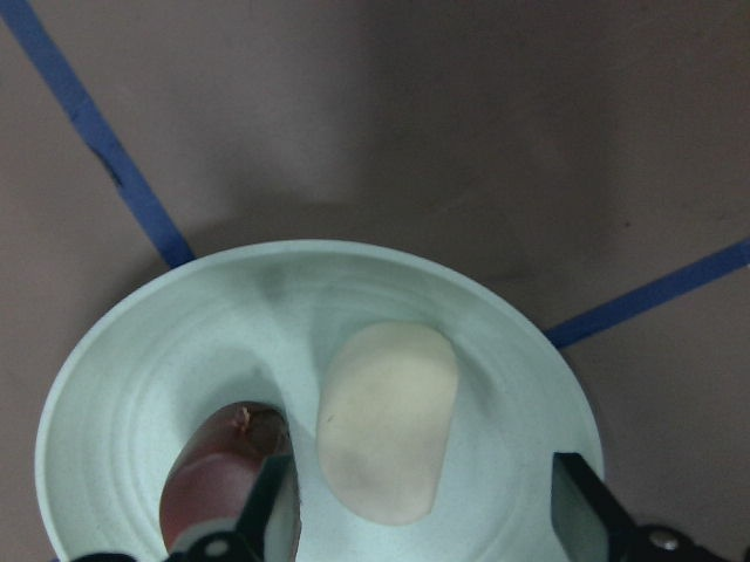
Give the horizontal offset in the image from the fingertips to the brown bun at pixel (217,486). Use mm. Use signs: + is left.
+63

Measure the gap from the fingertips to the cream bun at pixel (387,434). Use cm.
1.6

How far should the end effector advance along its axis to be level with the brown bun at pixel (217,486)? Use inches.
0.4

